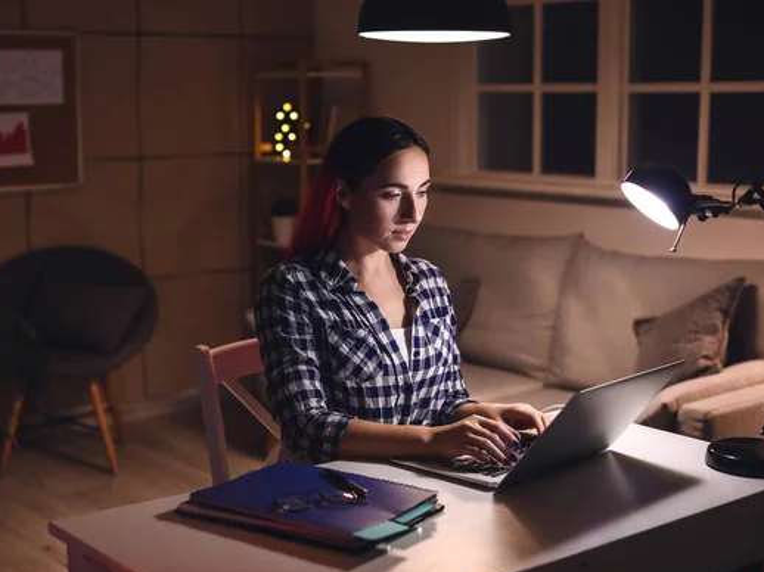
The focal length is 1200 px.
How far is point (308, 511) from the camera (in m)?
1.776
